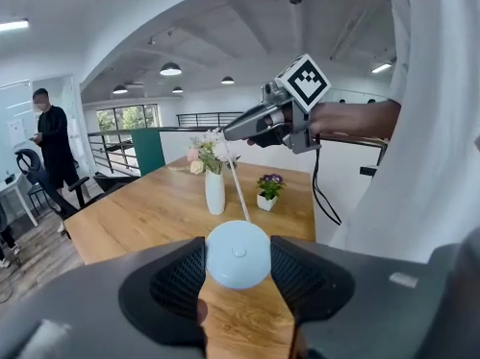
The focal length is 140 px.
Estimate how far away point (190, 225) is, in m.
0.50
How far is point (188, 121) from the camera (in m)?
7.83
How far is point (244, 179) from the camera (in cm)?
83.6
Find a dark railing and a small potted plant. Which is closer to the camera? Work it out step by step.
Dark railing: pixel (219, 119), depth: about 694.8 cm
Small potted plant: pixel (270, 183), depth: about 53.5 cm
Depths: 53.5 < 694.8
Closer to the camera: small potted plant
